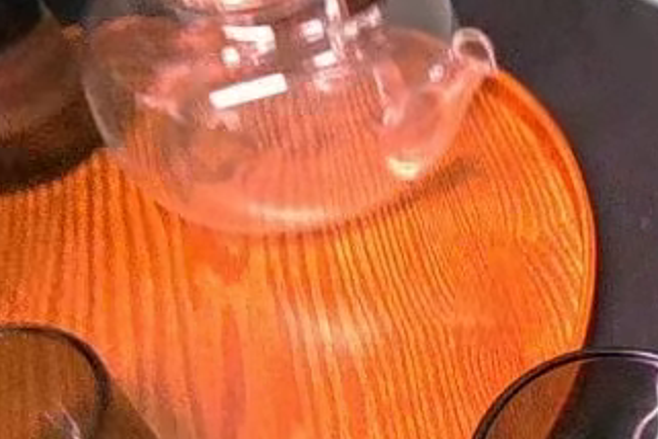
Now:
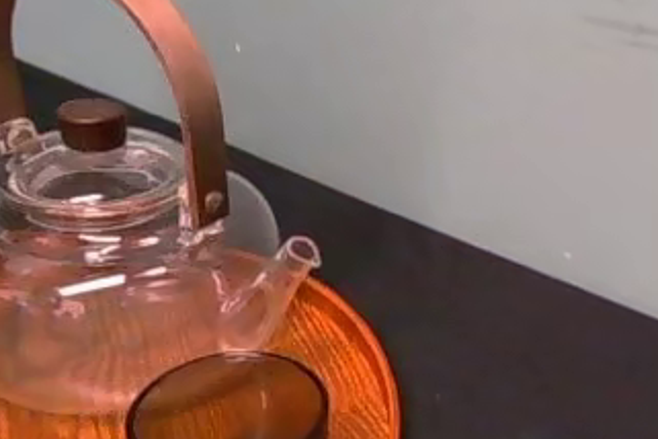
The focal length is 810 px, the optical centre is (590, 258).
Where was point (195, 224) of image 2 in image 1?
[344, 14]
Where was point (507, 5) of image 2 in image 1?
out of view
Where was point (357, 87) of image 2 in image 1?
out of view
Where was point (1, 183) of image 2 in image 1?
out of view
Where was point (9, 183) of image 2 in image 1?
out of view
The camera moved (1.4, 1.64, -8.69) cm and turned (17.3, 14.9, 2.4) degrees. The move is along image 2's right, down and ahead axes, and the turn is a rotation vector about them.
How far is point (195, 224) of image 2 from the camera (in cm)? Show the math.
In image 1: (344, 14)
Lens distortion: small
With the camera's turn undone = (344, 14) rotated by (-17.3, -14.9, -2.4) degrees = (99, 269)
Shift in x = 99 - 195 = -96 px
Pixels from centre = 99 - 590 = -491 px
Depth = (focal length · move right - pixels from centre · move ahead) / shift = (810 · 1.4 - (-491) · (-8.69)) / (-96) = (1134 - 4266.79) / (-96) = -3132.79 / (-96) = 32.6 cm
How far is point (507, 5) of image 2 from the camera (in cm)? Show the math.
In image 1: out of view, so can't triangulate
Depth ≈ 45.5 cm
